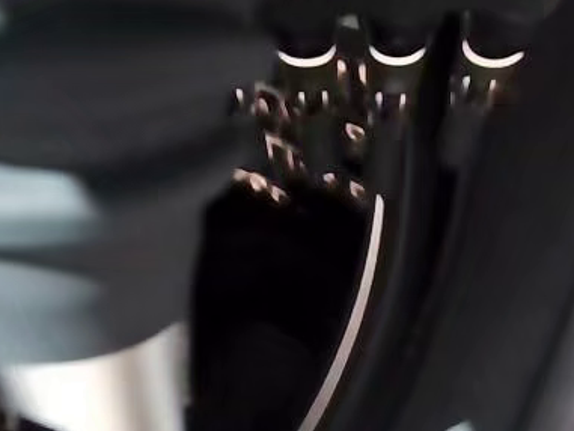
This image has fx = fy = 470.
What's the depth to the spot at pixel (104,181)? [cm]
That's 6.6 centimeters.
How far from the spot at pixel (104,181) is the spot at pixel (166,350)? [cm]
About 3.6 centimeters.
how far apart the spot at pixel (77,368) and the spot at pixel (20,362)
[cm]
~0.9 centimeters
